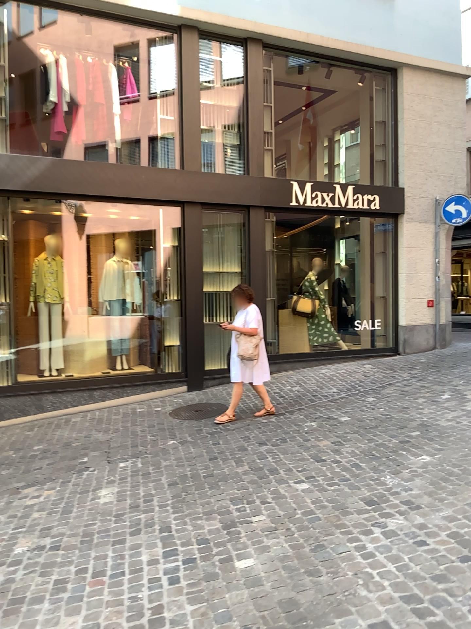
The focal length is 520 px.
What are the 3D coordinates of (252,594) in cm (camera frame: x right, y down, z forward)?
(8, 135, 252)

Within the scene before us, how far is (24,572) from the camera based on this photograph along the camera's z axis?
301cm

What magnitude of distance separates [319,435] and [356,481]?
123cm

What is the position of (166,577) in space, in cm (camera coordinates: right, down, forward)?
(-37, 140, 276)

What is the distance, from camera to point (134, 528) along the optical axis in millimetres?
3434

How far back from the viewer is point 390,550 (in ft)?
9.08

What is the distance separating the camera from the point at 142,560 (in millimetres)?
2984

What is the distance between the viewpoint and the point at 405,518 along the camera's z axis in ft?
10.2

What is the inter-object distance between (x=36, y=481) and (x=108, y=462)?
64cm

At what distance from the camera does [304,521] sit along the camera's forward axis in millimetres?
3260

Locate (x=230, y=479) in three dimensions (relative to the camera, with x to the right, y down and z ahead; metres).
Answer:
(-0.05, 1.32, 4.14)

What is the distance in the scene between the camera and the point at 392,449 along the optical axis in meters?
4.34

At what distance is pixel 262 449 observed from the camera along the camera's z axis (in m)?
4.75

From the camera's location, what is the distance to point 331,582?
2.55 metres
